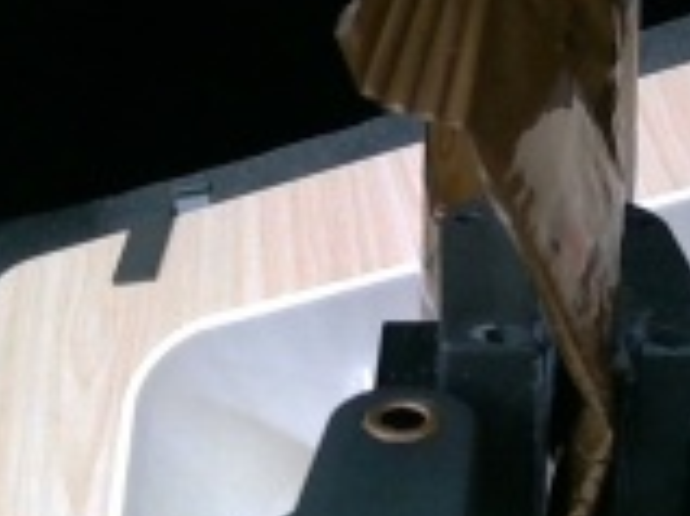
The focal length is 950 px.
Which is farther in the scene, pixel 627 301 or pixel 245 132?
pixel 245 132

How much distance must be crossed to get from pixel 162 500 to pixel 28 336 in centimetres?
20.1

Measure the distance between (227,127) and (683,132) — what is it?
0.849 metres

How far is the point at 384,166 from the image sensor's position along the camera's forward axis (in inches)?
17.67

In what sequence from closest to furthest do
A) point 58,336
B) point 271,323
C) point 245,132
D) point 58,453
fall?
point 271,323
point 58,453
point 58,336
point 245,132

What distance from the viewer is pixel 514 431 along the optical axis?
7.8 centimetres

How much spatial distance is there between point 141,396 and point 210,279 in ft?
0.525

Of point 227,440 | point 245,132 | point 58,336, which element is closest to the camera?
point 227,440

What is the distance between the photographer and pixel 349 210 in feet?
1.437

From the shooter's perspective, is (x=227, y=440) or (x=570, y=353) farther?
(x=227, y=440)

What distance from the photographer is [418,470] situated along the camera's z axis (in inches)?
2.61

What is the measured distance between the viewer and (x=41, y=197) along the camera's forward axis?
1290mm

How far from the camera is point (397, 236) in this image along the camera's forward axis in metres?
0.418

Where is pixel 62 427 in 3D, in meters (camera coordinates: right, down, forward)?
(-0.115, 0.069, 0.409)

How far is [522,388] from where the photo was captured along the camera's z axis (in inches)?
3.03

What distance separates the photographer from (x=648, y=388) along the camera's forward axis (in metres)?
0.076

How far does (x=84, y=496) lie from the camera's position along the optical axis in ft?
1.256

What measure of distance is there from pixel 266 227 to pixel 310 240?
0.085 ft

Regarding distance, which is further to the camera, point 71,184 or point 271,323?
point 71,184

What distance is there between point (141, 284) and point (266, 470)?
0.154 meters

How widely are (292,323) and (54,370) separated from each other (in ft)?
0.604

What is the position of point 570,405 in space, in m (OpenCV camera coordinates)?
(0.020, 0.013, 0.082)

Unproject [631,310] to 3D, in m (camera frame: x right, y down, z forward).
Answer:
(0.026, 0.005, 0.082)
